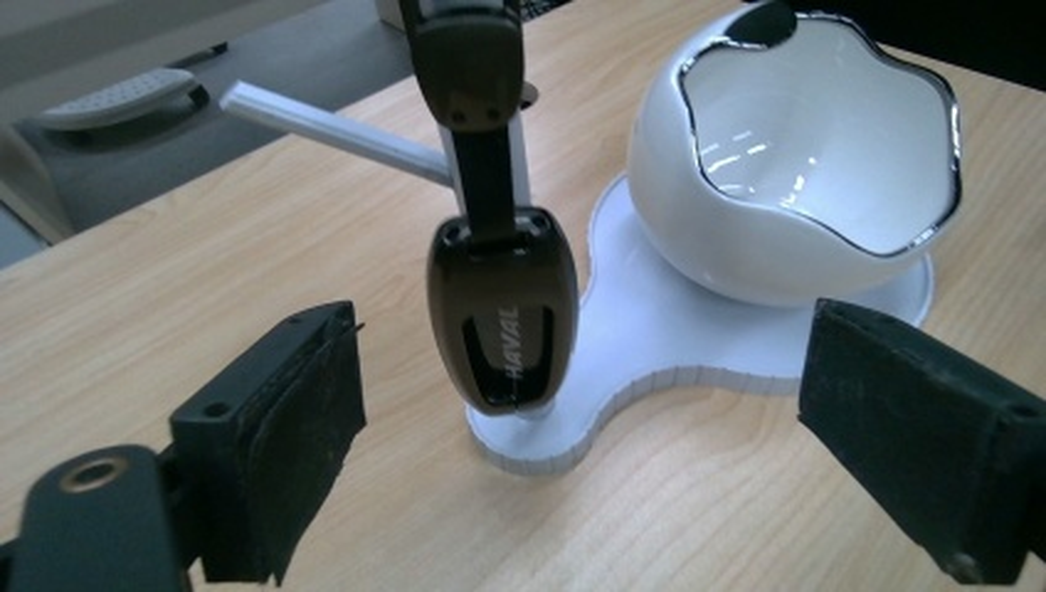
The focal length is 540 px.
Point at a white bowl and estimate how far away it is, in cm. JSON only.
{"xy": [793, 149], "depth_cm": 27.3}
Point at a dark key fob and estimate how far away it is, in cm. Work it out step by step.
Position in the image: (502, 289)
Edges: (433, 323), (575, 300)
Apparent size = sqrt((575 - 433)^2 + (323 - 300)^2) = 144 px
Real size ≈ 3.8 cm
Distance = focal length * real size / apparent size = 540 * 3.8 / 144 = 14.2 cm
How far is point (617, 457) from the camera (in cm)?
22.4
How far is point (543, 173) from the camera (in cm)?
34.8
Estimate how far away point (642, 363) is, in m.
0.237
